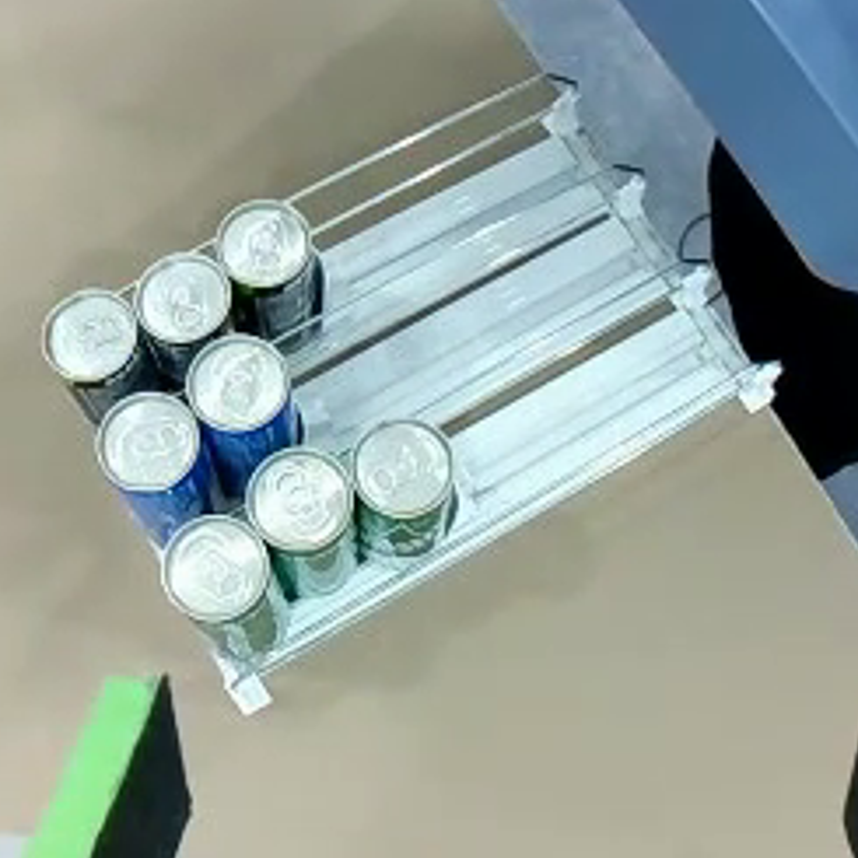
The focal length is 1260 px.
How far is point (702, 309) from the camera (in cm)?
80.1
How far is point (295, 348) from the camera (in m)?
0.757
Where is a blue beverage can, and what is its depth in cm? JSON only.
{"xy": [152, 436], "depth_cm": 60.4}
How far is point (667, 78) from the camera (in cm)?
193.9
